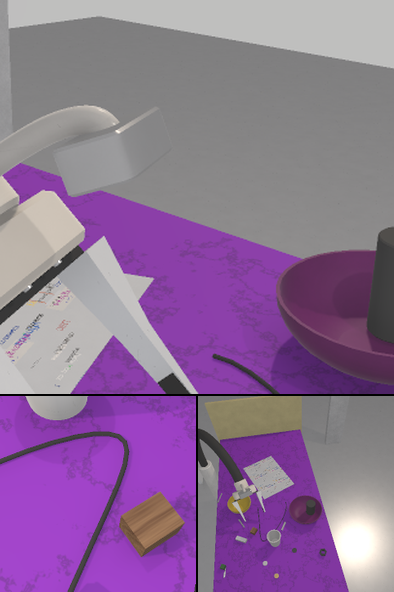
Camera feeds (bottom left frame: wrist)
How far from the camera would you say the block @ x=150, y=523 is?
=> about 207 mm
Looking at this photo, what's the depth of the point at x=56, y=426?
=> about 263 mm
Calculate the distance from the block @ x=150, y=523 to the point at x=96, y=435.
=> about 87 mm
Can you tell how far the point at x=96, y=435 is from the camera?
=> about 257 mm
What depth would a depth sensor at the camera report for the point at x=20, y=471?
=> about 246 mm
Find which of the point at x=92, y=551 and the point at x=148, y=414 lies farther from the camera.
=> the point at x=148, y=414
